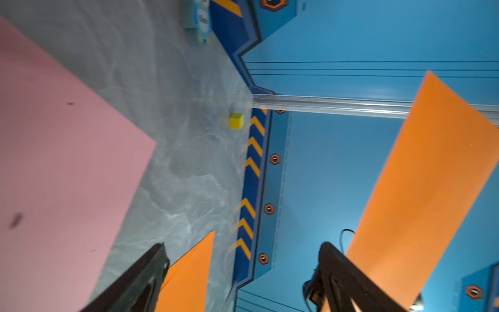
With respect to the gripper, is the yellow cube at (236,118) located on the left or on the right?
left

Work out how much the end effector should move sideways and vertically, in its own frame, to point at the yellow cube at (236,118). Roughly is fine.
left: 2 centimeters / down: 4 centimeters

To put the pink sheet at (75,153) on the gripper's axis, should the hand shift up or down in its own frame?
up

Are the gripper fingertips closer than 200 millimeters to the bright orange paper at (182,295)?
nope

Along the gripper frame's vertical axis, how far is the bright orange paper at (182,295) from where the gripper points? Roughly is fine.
down: 27 centimeters

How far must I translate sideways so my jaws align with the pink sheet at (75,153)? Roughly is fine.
left: 13 centimeters

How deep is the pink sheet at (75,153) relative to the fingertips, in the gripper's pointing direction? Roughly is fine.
approximately 6 centimeters

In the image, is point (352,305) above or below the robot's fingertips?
below

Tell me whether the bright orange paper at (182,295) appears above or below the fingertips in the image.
below

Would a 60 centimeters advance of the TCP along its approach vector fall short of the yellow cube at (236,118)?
nope

